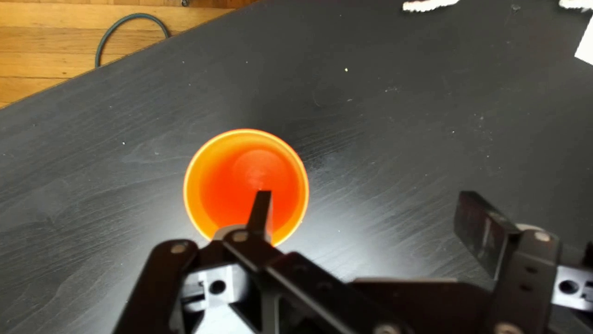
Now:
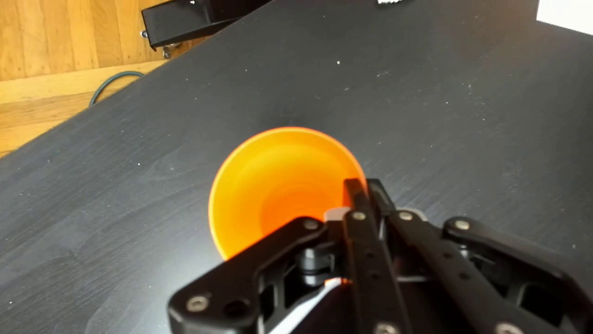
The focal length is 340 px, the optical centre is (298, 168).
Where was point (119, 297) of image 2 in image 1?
[91, 268]
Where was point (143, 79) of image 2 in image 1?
[137, 55]
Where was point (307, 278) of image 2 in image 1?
moved
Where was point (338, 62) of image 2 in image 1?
[346, 69]
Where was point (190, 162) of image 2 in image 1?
[175, 149]
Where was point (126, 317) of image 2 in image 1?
[95, 288]
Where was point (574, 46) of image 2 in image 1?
out of view
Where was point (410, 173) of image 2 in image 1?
[397, 199]
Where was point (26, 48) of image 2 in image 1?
out of view
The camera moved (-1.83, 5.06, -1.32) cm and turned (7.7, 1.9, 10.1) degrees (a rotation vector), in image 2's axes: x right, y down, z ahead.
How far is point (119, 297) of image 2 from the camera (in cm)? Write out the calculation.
Match in image 1: (91, 268)
Lens distortion: small
With the camera's turn undone = (91, 268) rotated by (-7.7, -1.9, -10.1) degrees = (89, 362)
Disparity in y = 362 − 297 = 65 px
Pixels from centre = 362 − 168 = 194 px
Depth = (focal length × move down − pixels from centre × move ahead) ÷ disparity = (340 × 5.06 − 194 × (-1.32)) ÷ 65 = (1720.4 − (-256.08)) ÷ 65 = 1976.48 ÷ 65 = 30.4 cm
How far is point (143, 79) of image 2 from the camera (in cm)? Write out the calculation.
Match in image 1: (137, 55)
Lens distortion: small
With the camera's turn undone = (137, 55) rotated by (-7.7, -1.9, -10.1) degrees = (115, 132)
Disparity in y = 132 − 79 = 53 px
Pixels from centre = 132 − 168 = -36 px
Depth = (focal length × move down − pixels from centre × move ahead) ÷ disparity = (340 × 5.06 − (-36) × (-1.32)) ÷ 53 = (1720.4 − 47.52) ÷ 53 = 1672.88 ÷ 53 = 31.6 cm
